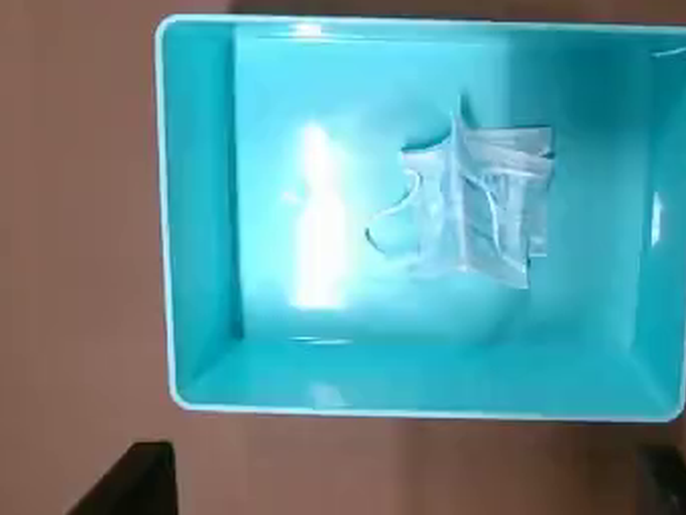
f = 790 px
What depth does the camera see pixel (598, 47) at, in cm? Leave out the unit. 51.6
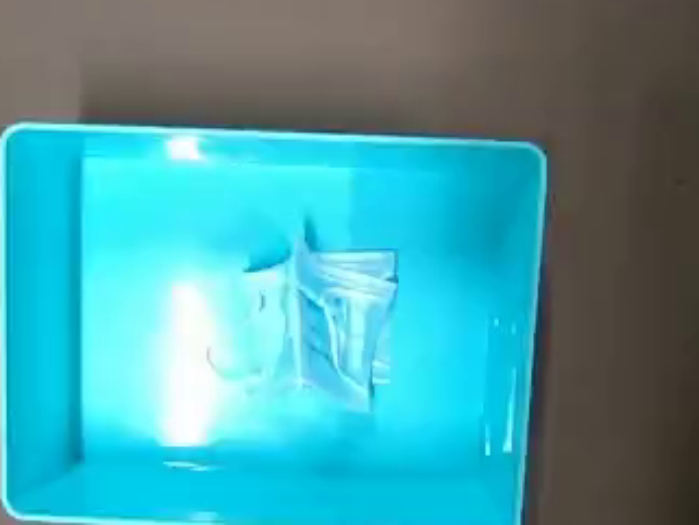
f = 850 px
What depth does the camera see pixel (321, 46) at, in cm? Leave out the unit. 59.5
